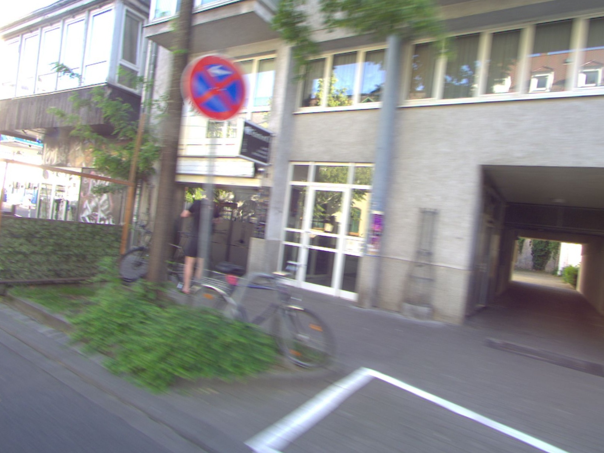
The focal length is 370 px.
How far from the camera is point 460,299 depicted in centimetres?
672

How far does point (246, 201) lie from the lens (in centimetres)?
1473

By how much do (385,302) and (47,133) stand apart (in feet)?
45.9

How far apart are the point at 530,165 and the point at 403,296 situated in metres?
3.24

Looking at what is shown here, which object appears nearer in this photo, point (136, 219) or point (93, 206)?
point (136, 219)

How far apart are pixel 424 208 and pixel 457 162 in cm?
104

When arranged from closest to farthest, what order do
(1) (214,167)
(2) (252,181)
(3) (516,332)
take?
1. (3) (516,332)
2. (2) (252,181)
3. (1) (214,167)

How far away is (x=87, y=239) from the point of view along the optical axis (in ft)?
20.9

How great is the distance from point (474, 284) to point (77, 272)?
285 inches

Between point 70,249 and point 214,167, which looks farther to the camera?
point 214,167

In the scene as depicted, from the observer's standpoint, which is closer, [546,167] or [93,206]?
[546,167]

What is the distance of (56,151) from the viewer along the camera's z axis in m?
15.0

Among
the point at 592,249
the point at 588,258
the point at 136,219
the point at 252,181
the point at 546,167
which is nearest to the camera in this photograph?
the point at 546,167

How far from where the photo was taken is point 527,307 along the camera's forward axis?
10244 millimetres

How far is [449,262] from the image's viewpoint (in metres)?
6.92

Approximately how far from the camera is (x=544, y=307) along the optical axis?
10.8 meters

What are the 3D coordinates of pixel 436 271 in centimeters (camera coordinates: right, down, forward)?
(258, 84, 698)

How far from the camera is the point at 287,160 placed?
9.17 meters

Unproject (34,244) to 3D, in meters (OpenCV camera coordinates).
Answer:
(-3.97, 0.26, 5.80)

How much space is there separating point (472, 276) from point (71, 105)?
40.4 feet

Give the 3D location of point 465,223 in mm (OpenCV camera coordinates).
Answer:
(3063, -60, 6814)

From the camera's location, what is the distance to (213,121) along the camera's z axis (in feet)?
11.7

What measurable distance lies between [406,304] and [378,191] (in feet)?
7.24
